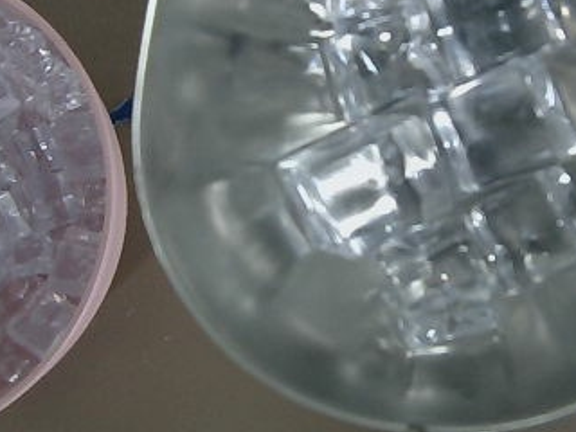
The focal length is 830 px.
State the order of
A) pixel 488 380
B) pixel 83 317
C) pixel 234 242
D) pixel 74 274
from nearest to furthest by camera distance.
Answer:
pixel 488 380
pixel 234 242
pixel 83 317
pixel 74 274

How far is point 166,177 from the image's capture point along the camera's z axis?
12.8 cm

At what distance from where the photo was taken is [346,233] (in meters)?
0.135

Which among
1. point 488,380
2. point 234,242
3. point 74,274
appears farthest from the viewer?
point 74,274

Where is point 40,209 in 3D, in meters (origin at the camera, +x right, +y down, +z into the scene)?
(-0.109, -0.003, 0.381)

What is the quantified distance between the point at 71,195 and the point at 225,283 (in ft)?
0.874

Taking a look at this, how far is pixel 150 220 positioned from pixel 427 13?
0.062 meters

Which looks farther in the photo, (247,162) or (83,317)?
(83,317)

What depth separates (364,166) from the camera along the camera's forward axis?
13.7 cm

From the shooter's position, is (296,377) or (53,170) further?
(53,170)

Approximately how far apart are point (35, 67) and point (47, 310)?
0.104 metres

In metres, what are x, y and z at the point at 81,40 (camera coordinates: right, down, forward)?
(-0.107, -0.092, 0.446)

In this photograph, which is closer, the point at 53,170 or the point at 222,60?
the point at 222,60

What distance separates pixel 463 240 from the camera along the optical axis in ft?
0.442

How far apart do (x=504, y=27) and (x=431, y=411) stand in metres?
0.078

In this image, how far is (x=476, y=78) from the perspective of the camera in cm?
14.3

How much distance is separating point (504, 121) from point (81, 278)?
26.4 cm

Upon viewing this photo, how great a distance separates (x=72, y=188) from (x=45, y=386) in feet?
0.387

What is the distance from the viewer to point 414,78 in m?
0.144

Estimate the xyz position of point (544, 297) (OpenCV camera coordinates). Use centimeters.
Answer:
(4.0, 1.3, 12.7)

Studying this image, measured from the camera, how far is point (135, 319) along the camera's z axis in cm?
43.0

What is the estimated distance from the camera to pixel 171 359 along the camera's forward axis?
0.426 metres

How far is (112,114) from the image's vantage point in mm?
440
